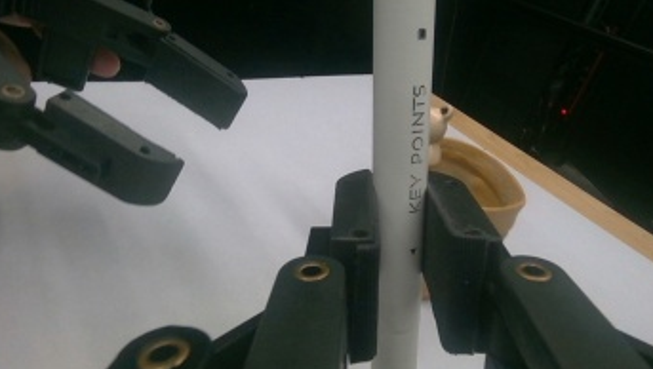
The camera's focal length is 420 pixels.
### What's the depth to the point at column 158, row 44 in centimetres?
Around 17.6 centimetres.

### Of the point at column 149, row 58 and the point at column 86, row 189, is the latter farther from the camera?
Yes.

### Please report the distance between the lens and the point at column 214, row 297. Measure in centimetres.
Around 22.6 centimetres.

### Check whether the point at column 516, row 42 lies at a greater depth than the point at column 480, row 238.
Yes.

### How far is the point at column 39, row 328 from me, looking through this camera in centimetres?
Around 19.4 centimetres.

### Please compute the straight-line distance between the point at column 516, row 42 and the point at column 214, row 297. Measure in centimetres.
Around 129.0 centimetres.

